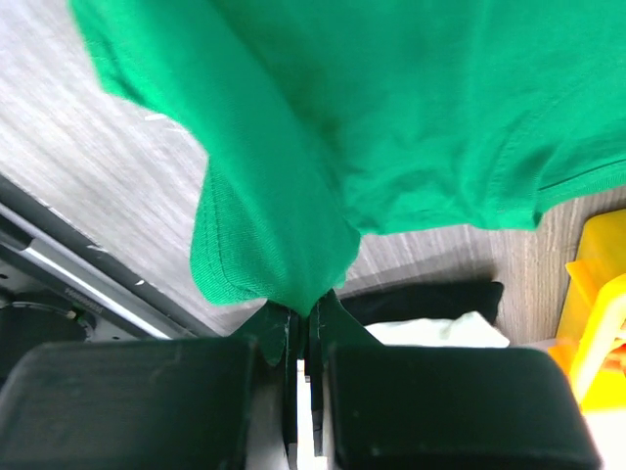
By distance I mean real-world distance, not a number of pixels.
Question: how far apart pixel (545,44) and pixel (520,21)
Answer: 0.017 meters

Question: From where this photo was taken, how far away is pixel (356,72)?
Answer: 0.163 meters

Question: What is the distance between the camera and pixel (425,377)?
Answer: 0.032 meters

Question: How far is pixel (545,44) from me, looking through this camera?
Answer: 0.157 meters

